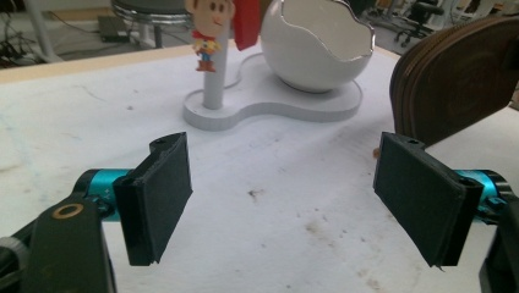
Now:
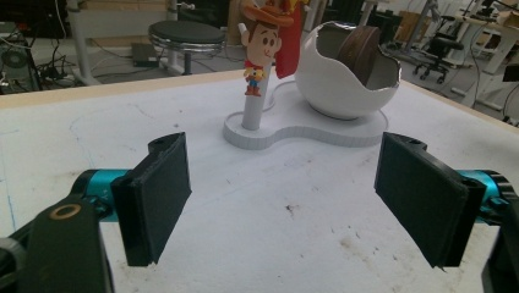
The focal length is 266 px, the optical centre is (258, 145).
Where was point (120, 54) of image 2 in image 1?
[86, 29]
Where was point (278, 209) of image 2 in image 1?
[240, 195]
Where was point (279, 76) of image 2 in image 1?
[239, 48]
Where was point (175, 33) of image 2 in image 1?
[142, 3]
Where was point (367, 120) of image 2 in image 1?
[341, 92]
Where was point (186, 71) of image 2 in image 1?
[157, 45]
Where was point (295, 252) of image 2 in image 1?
[256, 242]
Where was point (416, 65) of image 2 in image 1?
[397, 32]
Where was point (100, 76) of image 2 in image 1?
[65, 54]
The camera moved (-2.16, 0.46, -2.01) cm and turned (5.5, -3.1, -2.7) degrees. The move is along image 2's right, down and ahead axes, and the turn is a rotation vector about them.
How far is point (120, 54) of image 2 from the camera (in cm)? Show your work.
Same point in image 1: (86, 29)
Lens distortion: small
With the camera's turn undone = (86, 29) rotated by (-5.5, 3.1, 2.7) degrees = (116, 54)
Disparity in x = 116 - 120 = -4 px, too small to triangulate
Depth ≈ 204.3 cm
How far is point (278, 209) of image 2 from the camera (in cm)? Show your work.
Same point in image 1: (240, 195)
Lens distortion: small
With the camera's turn undone = (240, 195) rotated by (-5.5, 3.1, 2.7) degrees = (251, 221)
Disparity in x = 251 - 278 = -27 px
Pixels from centre = 251 - 258 = -7 px
Depth = (focal length × move right - pixels from centre × move ahead) / disparity = (266 × (-2.16) - (-7) × (-2.01)) / (-27) = (-574.56 - 14.07) / (-27) = -588.63 / (-27) = 21.8 cm
